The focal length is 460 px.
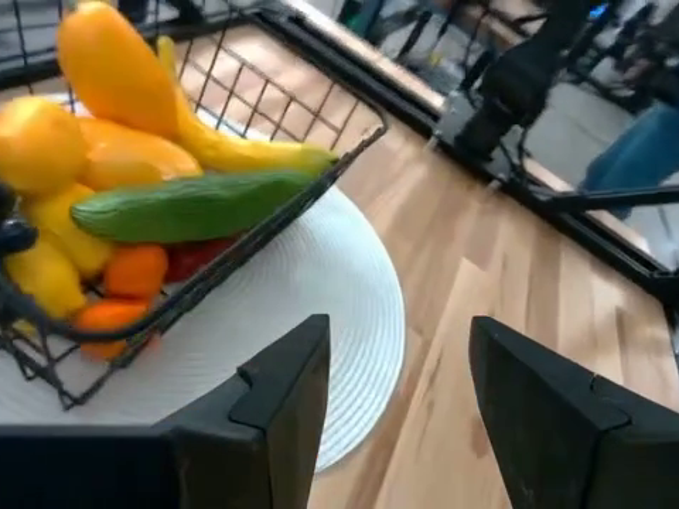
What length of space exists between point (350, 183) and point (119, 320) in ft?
0.981

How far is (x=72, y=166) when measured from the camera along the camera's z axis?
0.923 feet

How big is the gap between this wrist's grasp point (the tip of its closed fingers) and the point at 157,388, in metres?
0.219

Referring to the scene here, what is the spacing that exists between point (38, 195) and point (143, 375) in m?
0.119

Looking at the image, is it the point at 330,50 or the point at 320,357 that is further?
the point at 330,50

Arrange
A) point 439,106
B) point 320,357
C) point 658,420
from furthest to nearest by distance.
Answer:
point 439,106 > point 320,357 > point 658,420

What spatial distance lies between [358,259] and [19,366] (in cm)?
26.3

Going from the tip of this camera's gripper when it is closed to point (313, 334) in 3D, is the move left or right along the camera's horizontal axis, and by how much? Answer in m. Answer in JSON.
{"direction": "left", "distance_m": 0.022}

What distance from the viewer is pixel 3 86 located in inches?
14.85

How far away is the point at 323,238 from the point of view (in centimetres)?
42.5

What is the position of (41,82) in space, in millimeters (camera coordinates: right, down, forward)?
(-251, -145, 400)

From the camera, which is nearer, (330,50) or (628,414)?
(628,414)

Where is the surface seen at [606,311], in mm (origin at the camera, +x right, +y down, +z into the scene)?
(337, 72, 556)

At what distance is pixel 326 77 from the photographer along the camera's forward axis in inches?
25.30

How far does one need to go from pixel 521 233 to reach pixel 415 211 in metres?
0.172

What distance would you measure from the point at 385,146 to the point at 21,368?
45.6cm

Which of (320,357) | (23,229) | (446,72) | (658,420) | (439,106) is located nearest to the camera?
(658,420)

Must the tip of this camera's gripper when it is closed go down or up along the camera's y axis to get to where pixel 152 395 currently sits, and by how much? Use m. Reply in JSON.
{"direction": "down", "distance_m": 0.063}

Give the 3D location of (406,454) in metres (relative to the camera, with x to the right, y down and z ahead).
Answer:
(0.048, 0.141, 0.317)

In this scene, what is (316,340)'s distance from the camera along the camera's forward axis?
0.090m

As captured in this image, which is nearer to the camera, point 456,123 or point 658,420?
point 658,420

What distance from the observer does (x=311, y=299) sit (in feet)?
1.221

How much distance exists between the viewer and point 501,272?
1.684 ft

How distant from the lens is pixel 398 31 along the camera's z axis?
2476 mm

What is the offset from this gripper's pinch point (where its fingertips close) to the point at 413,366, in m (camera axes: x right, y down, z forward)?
(0.045, 0.072, 0.263)

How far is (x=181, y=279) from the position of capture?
1.053ft

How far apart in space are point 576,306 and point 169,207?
0.474 m
